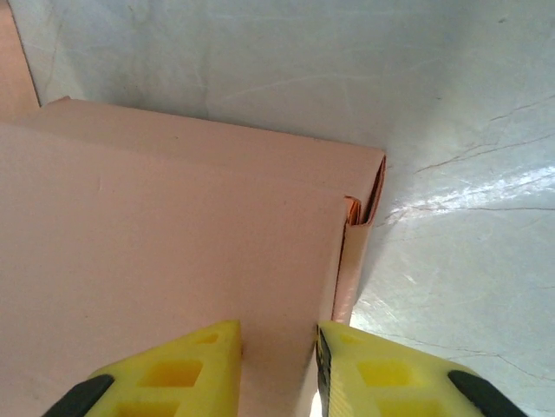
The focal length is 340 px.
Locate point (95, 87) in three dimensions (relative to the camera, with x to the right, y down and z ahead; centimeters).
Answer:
(-9.0, -6.2, 17.2)

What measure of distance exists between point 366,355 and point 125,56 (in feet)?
0.501

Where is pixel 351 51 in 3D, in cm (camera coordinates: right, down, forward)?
(2.4, -4.9, 10.5)

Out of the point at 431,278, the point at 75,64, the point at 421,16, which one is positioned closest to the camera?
the point at 421,16

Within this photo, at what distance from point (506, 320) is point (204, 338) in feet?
0.415

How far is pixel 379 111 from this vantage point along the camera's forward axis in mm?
112

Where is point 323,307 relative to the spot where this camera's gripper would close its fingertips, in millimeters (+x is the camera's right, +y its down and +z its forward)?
(13, -7, 3)

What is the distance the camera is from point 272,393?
0.093 m

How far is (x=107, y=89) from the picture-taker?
0.168m

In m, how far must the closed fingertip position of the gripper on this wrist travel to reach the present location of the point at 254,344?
0.008

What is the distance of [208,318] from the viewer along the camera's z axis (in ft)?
0.326

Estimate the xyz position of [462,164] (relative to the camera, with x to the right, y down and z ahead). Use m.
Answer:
(0.061, -0.015, 0.110)

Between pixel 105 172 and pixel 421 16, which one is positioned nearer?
pixel 421 16

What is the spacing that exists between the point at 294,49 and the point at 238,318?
8.7 cm

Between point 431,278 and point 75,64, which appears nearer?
point 431,278

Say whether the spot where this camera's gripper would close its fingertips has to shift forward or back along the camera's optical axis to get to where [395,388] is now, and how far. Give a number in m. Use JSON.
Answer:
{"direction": "back", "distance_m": 0.035}

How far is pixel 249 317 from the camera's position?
9.6cm

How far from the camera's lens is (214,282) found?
0.100 m

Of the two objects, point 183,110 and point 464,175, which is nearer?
point 464,175

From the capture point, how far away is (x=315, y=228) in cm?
9.4

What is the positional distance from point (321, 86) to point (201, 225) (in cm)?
6.2

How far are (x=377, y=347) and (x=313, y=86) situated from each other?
86mm

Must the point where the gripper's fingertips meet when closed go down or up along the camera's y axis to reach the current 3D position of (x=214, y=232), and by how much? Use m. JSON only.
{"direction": "up", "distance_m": 0.028}

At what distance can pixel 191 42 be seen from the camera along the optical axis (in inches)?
5.11

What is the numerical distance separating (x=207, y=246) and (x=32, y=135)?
8.4cm

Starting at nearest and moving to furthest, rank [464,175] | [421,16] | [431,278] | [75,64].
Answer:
[421,16] → [464,175] → [431,278] → [75,64]

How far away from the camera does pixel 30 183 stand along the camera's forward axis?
12.3cm
